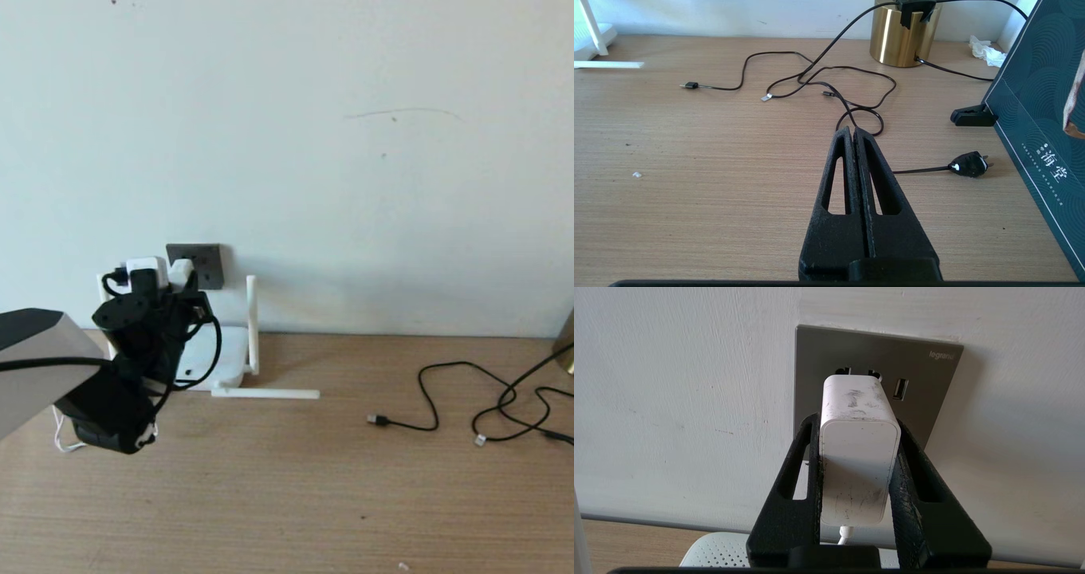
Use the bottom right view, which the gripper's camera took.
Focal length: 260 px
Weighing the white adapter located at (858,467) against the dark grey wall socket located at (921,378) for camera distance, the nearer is the white adapter.
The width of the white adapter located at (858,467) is 3 centimeters.
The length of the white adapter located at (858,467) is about 7 centimeters.
